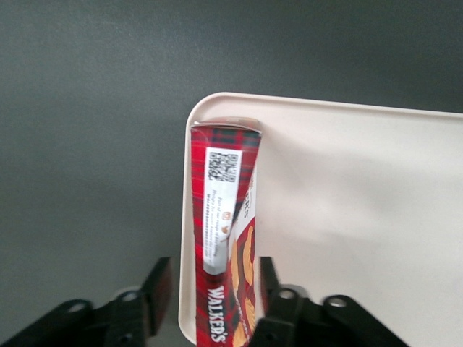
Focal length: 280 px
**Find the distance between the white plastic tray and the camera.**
26.4 cm

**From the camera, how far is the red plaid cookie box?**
15.3 cm

